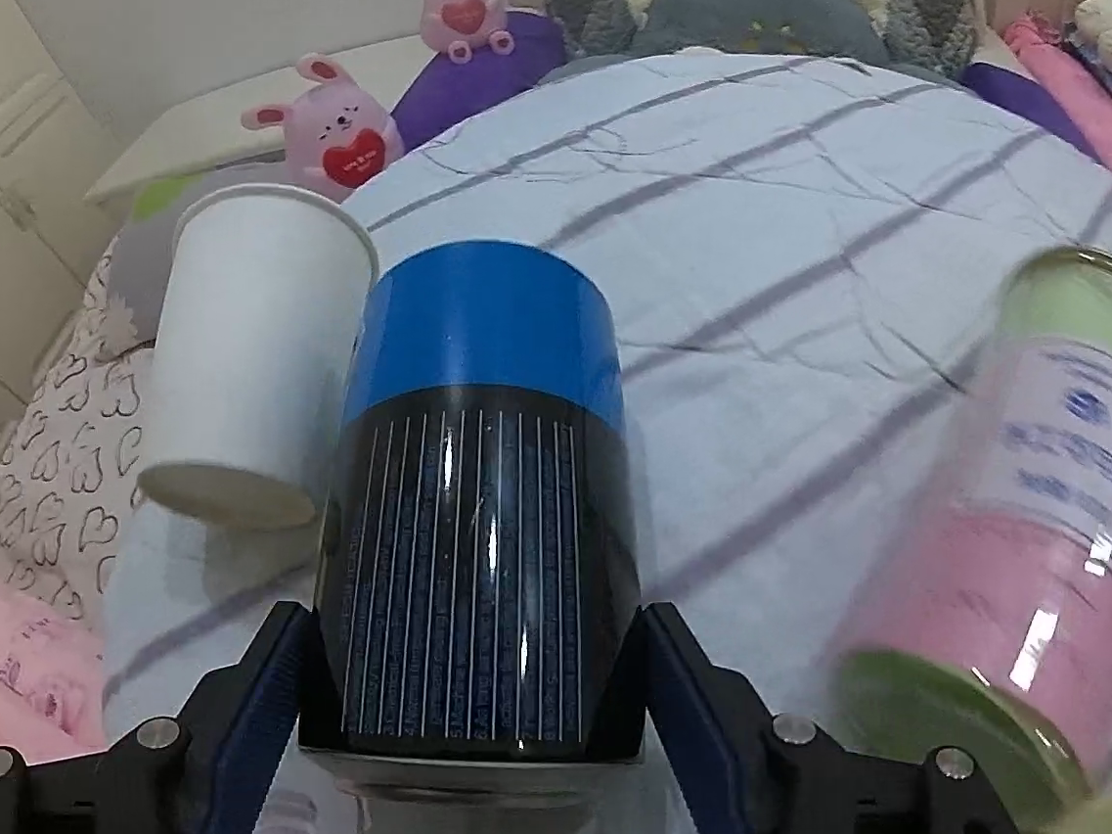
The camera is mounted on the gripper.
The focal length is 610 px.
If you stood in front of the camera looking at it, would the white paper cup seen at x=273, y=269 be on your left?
No.

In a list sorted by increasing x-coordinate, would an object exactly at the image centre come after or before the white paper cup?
After.

